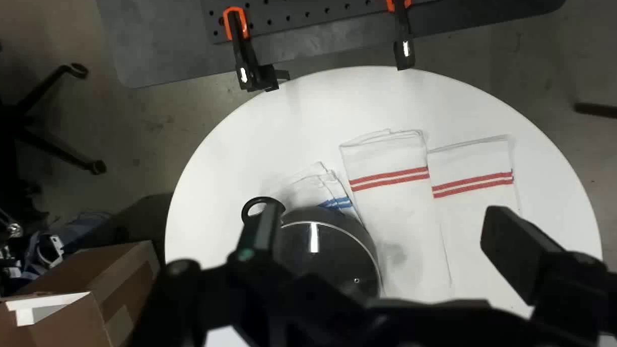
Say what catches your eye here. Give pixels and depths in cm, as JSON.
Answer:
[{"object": "round white table", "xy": [365, 94], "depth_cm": 68.5}, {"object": "pot", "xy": [316, 213], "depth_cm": 69.4}]

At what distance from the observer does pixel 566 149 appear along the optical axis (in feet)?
4.511

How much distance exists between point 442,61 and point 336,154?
2.811 ft

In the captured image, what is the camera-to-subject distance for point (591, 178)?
1.391 metres

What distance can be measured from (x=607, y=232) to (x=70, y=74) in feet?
7.502

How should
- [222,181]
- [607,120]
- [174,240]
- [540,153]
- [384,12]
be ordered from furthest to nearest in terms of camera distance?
[607,120], [174,240], [222,181], [540,153], [384,12]

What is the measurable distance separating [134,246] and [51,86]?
0.971m

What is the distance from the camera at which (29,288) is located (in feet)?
3.271

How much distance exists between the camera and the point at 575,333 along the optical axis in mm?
79

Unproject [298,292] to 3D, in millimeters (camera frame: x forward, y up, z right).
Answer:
(92, -30, -2)

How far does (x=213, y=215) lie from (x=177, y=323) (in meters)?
0.758

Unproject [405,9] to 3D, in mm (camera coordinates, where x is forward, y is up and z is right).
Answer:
(473, 209, 124)

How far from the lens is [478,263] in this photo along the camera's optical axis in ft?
2.422

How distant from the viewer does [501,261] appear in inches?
5.73

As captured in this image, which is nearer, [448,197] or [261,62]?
[261,62]

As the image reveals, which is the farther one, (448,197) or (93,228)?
(93,228)

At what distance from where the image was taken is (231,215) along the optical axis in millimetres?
811

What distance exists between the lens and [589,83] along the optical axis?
4.282ft
